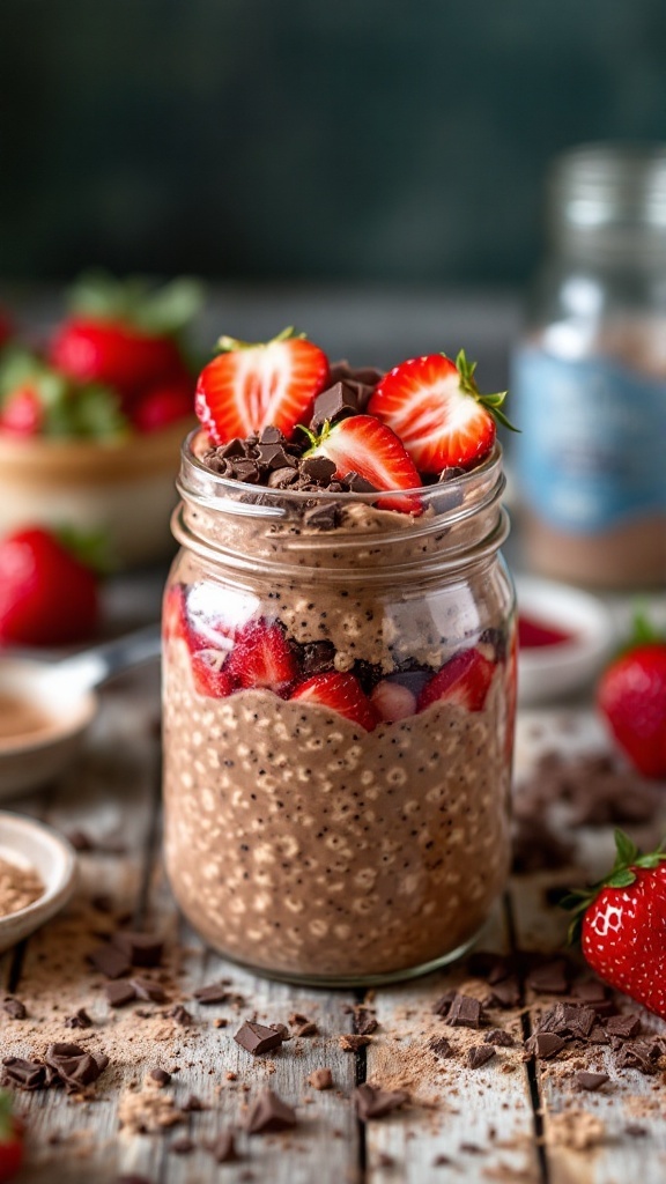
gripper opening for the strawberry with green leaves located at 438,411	27mm.
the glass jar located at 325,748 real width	72mm.
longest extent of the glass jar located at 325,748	102mm.
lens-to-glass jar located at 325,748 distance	469mm.
